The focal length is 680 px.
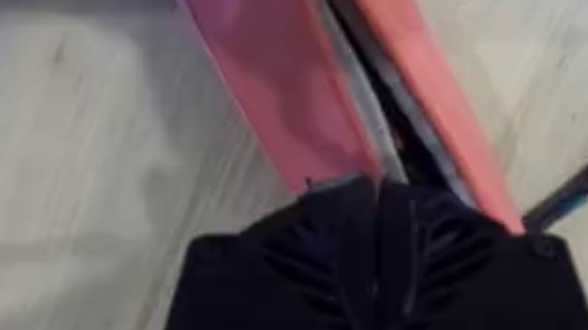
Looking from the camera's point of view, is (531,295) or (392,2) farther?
(392,2)

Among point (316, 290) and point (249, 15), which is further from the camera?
point (249, 15)

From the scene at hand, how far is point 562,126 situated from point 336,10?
0.589 ft

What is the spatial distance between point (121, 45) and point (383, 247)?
0.610ft

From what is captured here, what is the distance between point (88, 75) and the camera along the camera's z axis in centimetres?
31.2

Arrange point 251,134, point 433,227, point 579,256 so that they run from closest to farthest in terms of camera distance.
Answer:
point 433,227 < point 251,134 < point 579,256

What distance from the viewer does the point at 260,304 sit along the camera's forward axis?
0.152 meters

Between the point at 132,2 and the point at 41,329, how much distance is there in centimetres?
16.5

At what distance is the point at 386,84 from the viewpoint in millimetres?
234

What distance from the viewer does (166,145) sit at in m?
0.325

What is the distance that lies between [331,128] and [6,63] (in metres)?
0.156

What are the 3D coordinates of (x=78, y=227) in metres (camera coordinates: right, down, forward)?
(-0.100, 0.029, 0.333)

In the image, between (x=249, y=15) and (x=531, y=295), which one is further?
(x=249, y=15)

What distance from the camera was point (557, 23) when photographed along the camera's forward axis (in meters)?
0.329

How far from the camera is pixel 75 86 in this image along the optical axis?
313 millimetres

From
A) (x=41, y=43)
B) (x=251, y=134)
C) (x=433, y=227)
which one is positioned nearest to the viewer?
(x=433, y=227)

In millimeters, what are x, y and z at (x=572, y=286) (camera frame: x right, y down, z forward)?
(63, 28, 149)

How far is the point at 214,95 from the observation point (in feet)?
1.051

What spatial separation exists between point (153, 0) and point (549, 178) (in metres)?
0.220

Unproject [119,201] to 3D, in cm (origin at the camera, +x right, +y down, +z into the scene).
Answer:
(-8.1, 1.7, 33.1)

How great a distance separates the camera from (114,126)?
0.320m

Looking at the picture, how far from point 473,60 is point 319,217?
18.7cm

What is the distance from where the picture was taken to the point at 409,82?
23.3 cm
